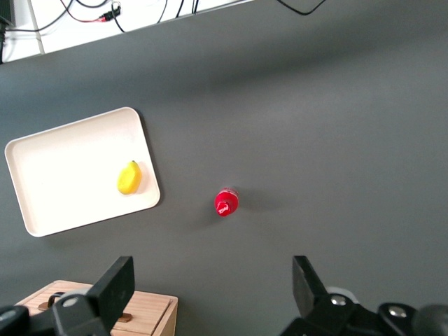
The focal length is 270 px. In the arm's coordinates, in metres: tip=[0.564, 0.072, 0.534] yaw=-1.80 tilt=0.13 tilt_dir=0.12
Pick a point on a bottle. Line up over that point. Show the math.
Bottle: at (225, 203)
Going straight down, the gripper lands at: (234, 187)
Error right in the picture ≈ -0.012 m
Error up in the picture ≈ -0.017 m
Picture right, in the arm's axes = (cos(yaw), sin(yaw)) = (cos(-1.80), sin(-1.80)) = (-0.227, -0.974)
Picture up, in the arm's axes = (-sin(yaw), cos(yaw)) = (0.974, -0.227)
Move = error right · picture right + error up · picture up = -0.012 · (-0.227, -0.974) + (-0.017) · (0.974, -0.227) = (-0.014, 0.016) m
New position = tip + move = (0.564, 0.072) + (-0.014, 0.016) = (0.550, 0.088) m
Distance to move = √((-0.014)² + 0.016²) = 0.021 m
Lined up before moving (within 0.02 m)? 0.021 ≥ 0.02, so no
